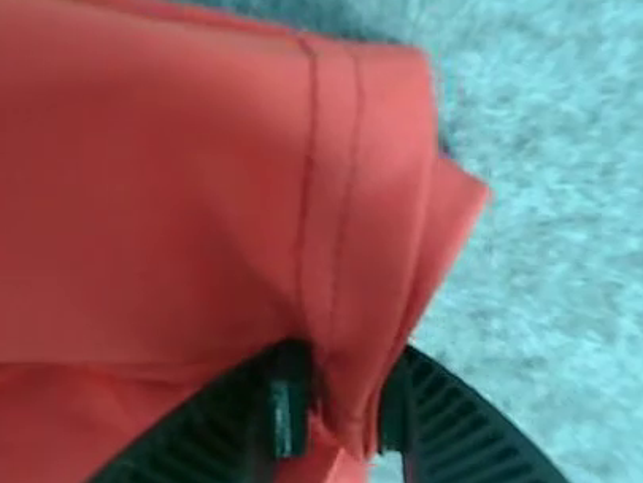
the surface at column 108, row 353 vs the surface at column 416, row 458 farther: surface at column 108, row 353
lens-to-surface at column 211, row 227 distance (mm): 128
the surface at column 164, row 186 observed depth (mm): 127
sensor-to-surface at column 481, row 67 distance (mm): 129
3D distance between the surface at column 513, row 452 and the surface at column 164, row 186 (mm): 72
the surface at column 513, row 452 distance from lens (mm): 95
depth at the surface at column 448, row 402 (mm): 106
